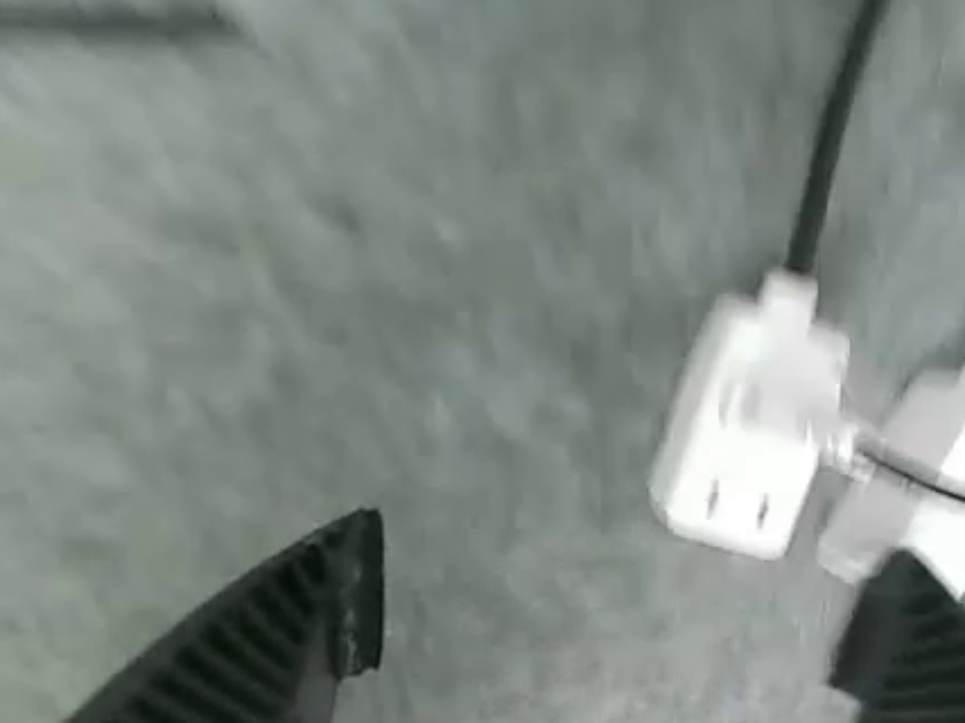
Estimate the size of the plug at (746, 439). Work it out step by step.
Actual size ≈ 6.4 cm
Edges: (713, 544), (798, 277)
Size in pixels = √((798 − 713)² + (544 − 277)²) = 280 px
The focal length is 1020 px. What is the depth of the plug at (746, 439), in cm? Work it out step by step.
Depth = focal length × actual size ÷ size in pixels = 1020 × 6.4 ÷ 280 = 23.3 cm
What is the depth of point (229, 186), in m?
0.220
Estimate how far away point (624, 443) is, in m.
0.241
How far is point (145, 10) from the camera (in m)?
0.209
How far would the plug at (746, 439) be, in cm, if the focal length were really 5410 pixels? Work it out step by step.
Depth = focal length × actual size ÷ size in pixels = 5410 × 6.4 ÷ 280 = 123.7 cm
